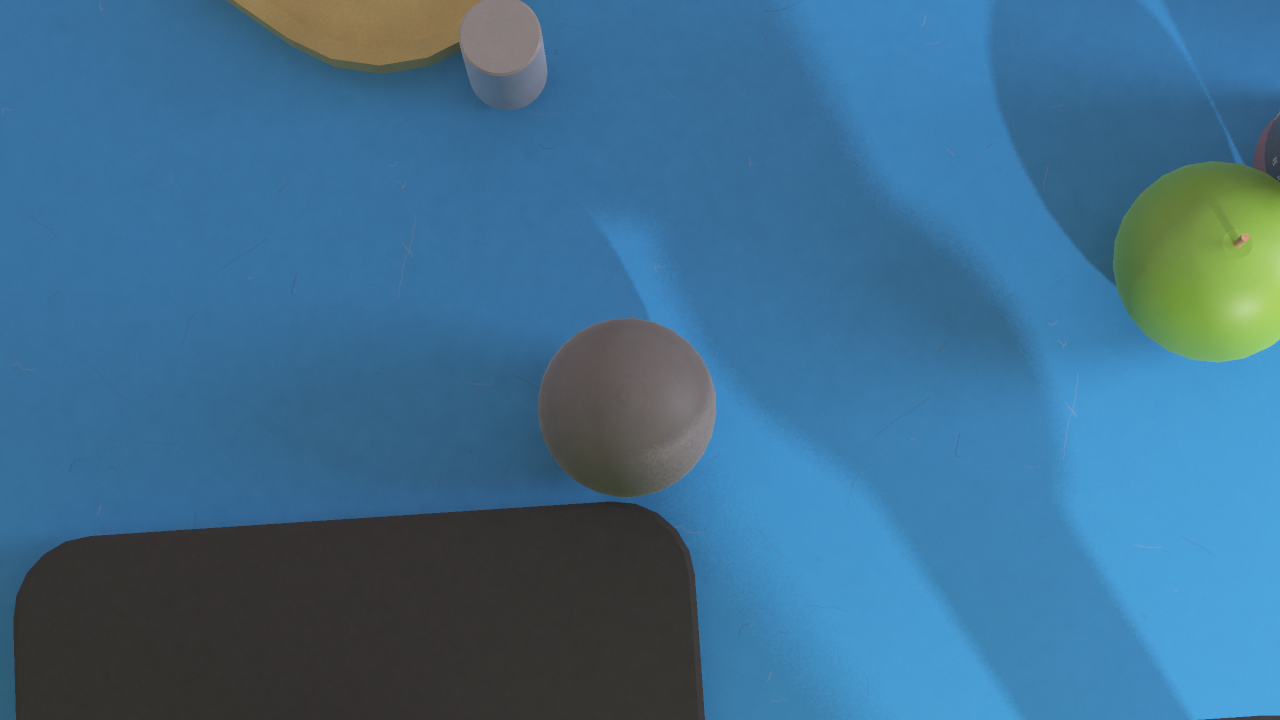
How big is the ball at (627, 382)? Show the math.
True size ≈ 5.6 cm
Endpoints: (627, 318), (627, 496)
Size in pixels = 496 - 318 = 178 px
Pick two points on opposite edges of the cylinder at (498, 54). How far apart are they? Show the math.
True size ≈ 2.5 cm
Endpoints: (464, 60), (543, 47)
Size in pixels = √((543 - 464)² + (60 - 47)²) = 80 px
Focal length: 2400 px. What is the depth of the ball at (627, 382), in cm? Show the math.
Depth = focal length × true size / size in pixels = 2400 × 5.6 / 178 = 75.5 cm
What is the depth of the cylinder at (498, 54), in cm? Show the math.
Depth = focal length × true size / size in pixels = 2400 × 2.5 / 80 = 75.0 cm
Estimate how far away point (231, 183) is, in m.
0.802
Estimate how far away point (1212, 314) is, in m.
0.741
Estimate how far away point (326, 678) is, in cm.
76.7
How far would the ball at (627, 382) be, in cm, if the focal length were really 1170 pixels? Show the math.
Depth = focal length × true size / size in pixels = 1170 × 5.6 / 178 = 36.8 cm
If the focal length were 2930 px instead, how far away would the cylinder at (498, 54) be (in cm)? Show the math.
Depth = focal length × true size / size in pixels = 2930 × 2.5 / 80 = 91.6 cm
